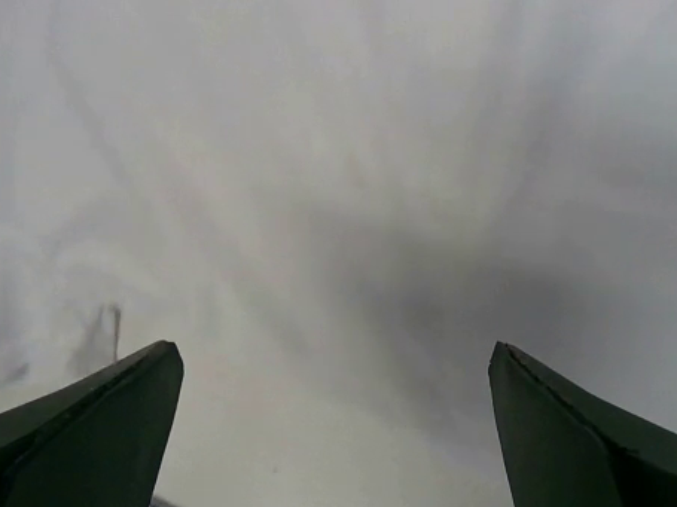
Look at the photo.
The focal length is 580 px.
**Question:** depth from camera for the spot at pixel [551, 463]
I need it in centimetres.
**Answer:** 10.1 cm

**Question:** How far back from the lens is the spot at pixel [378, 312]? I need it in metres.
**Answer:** 0.263 m

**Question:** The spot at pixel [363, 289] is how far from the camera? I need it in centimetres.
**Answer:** 26.2 cm

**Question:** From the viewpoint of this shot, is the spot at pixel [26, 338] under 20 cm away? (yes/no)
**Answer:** no

